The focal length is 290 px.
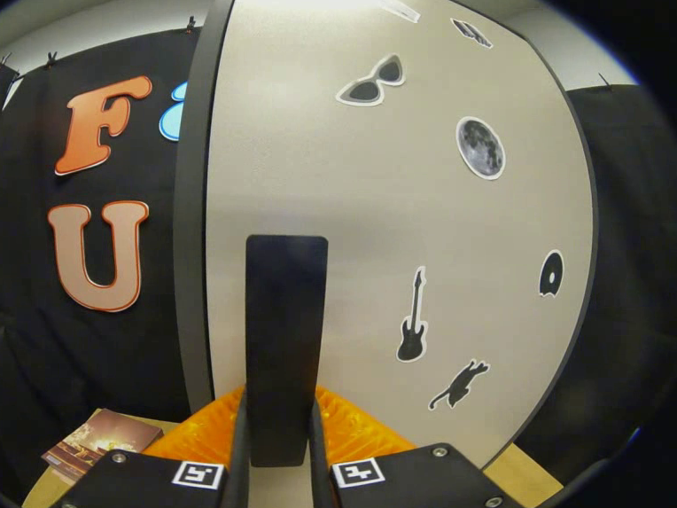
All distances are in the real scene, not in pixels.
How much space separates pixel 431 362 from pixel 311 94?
188 mm

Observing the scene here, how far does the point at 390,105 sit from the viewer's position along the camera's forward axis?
142mm

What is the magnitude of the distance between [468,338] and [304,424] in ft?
0.389

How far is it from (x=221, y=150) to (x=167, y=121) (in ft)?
1.953

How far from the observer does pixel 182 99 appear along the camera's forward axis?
0.535 m

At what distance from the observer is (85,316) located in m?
0.484

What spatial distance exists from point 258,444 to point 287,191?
140 millimetres

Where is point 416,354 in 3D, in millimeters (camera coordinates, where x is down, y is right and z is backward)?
(67, 49, -160)

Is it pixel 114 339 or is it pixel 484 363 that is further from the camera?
pixel 114 339

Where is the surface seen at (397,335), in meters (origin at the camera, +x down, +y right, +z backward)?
(0.051, 0.035, -0.156)

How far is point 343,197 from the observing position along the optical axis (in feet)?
0.462

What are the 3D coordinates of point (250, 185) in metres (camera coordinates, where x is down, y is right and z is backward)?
(-0.038, -0.041, -0.130)

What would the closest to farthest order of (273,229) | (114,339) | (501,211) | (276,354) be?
(276,354), (273,229), (501,211), (114,339)

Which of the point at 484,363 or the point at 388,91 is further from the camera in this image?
the point at 484,363

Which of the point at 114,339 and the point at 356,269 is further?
the point at 114,339

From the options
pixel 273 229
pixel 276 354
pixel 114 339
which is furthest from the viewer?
pixel 114 339

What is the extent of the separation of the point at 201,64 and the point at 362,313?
18.2 cm

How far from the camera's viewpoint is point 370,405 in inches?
6.23

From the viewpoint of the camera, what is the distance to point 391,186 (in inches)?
5.74

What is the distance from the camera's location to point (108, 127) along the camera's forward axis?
474 millimetres

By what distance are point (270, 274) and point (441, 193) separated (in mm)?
109

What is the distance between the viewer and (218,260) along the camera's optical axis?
0.430ft

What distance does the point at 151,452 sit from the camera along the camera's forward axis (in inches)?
2.21
